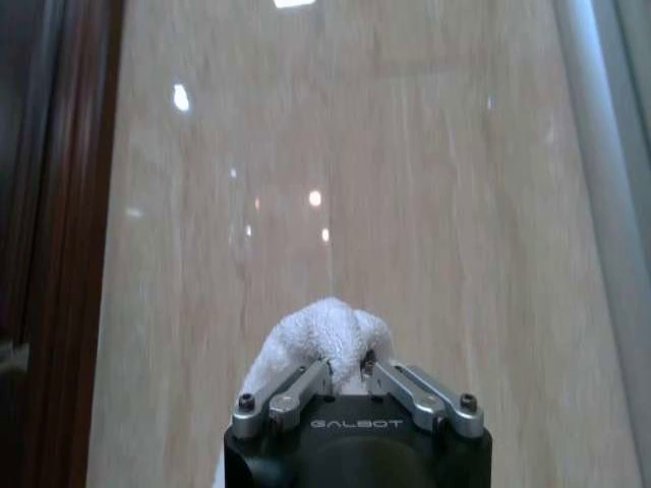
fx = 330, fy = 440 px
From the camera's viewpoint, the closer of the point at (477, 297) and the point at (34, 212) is the point at (477, 297).
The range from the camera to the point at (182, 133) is 37cm.
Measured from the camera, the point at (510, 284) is 31cm away.
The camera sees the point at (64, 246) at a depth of 34cm.
